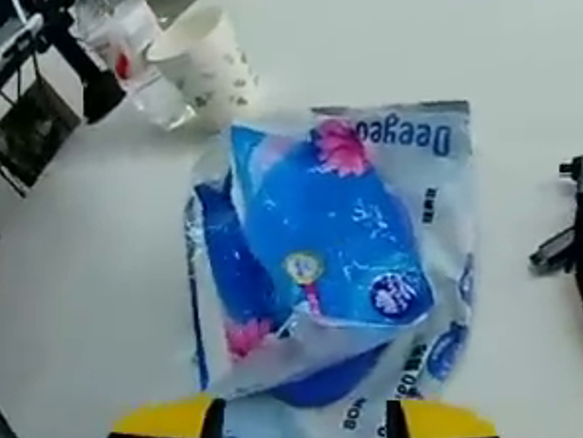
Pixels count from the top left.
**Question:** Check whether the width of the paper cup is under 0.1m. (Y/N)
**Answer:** Y

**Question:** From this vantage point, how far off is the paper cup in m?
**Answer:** 0.27

